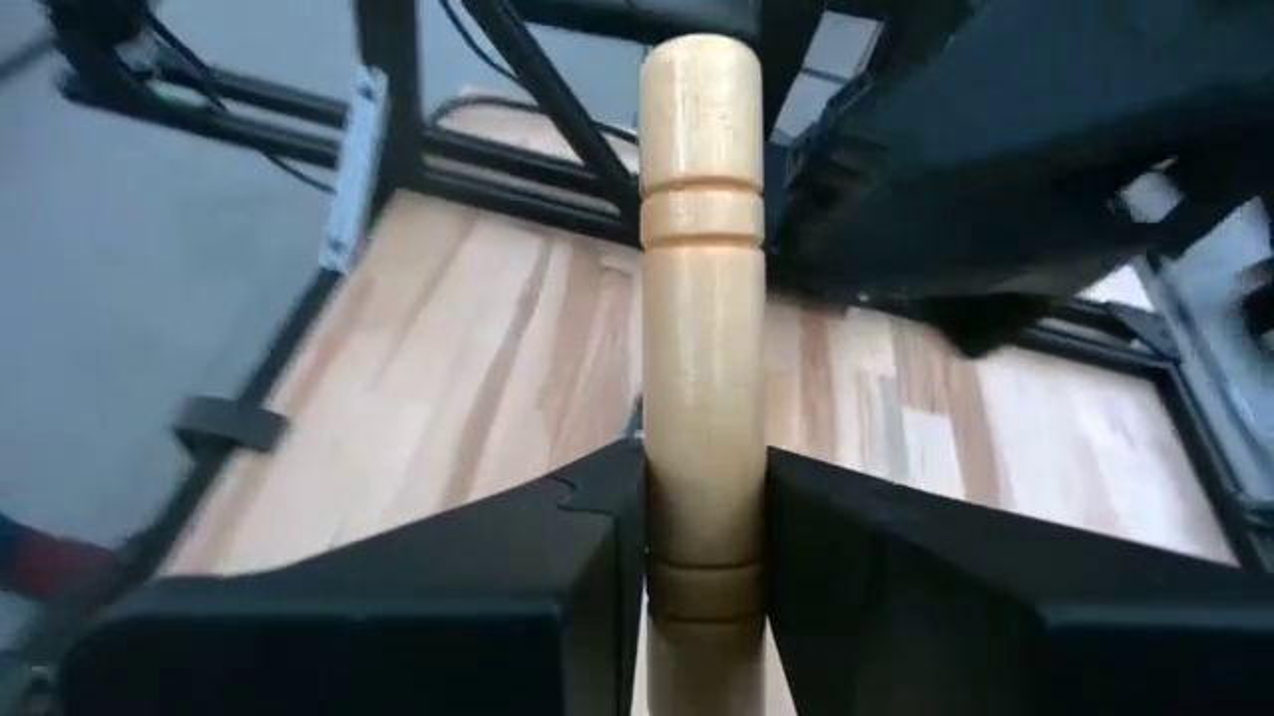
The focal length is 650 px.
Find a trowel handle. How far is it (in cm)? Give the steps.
Location: (699, 299)
Opposite edges: (644, 376), (761, 374)
Size in the image = sqrt((761 - 644)^2 + (376 - 374)^2) = 117 px
True size ≈ 1.6 cm
Distance from the camera = focal length * true size / size in the image = 650 * 1.6 / 117 = 8.9 cm
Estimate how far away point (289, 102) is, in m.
0.57
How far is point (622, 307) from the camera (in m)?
0.53
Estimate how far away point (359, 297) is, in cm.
48.0
